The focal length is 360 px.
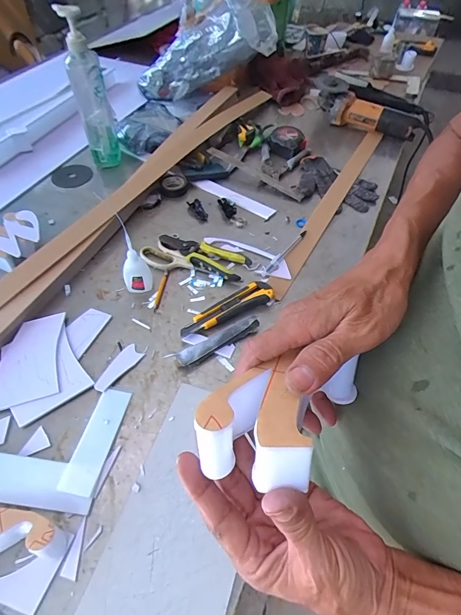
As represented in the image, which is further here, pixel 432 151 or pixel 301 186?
pixel 301 186

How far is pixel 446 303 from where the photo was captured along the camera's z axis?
26.2 cm

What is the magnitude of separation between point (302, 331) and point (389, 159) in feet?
2.818

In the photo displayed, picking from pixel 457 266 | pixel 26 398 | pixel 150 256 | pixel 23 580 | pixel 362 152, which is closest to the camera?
pixel 457 266

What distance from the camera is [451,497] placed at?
227mm

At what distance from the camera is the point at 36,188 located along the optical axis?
0.775 m

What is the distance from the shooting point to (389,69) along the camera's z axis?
116.7 cm

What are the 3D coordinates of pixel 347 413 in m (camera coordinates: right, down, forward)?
(0.094, 0.085, 0.291)

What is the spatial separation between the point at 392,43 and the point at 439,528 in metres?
1.552

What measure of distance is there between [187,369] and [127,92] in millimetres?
967

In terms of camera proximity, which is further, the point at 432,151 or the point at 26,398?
the point at 26,398

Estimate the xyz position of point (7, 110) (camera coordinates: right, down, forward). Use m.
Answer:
(-0.663, -0.585, 1.076)

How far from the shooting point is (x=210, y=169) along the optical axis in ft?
2.684

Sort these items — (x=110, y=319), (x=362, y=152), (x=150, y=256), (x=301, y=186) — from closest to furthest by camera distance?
(x=110, y=319)
(x=150, y=256)
(x=301, y=186)
(x=362, y=152)

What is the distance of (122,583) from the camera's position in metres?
0.365

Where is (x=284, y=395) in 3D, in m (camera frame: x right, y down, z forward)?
(0.034, 0.055, 0.227)

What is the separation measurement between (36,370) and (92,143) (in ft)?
1.722

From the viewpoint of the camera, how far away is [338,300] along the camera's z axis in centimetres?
24.2

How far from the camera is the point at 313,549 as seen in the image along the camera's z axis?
0.695 feet

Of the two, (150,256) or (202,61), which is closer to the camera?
(150,256)

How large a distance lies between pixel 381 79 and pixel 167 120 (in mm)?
727

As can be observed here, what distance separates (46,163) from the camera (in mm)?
883

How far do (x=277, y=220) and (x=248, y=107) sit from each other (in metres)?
0.468
